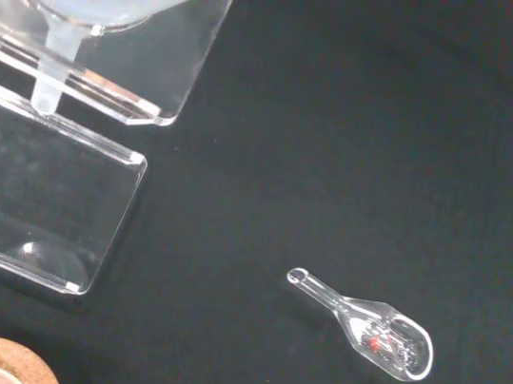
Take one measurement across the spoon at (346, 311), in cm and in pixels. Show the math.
Physical span ≈ 11.0 cm
Edges: (287, 272), (432, 368)
Span in pixels = √((432 − 287)² + (368 − 272)²) = 174 px
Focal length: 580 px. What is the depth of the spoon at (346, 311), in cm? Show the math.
Depth = focal length × physical span ÷ span in pixels = 580 × 11.0 ÷ 174 = 36.7 cm
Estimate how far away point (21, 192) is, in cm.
33.5
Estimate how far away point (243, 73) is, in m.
0.416
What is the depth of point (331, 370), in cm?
36.7
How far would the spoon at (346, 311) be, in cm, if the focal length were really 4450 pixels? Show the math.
Depth = focal length × physical span ÷ span in pixels = 4450 × 11.0 ÷ 174 = 281.3 cm
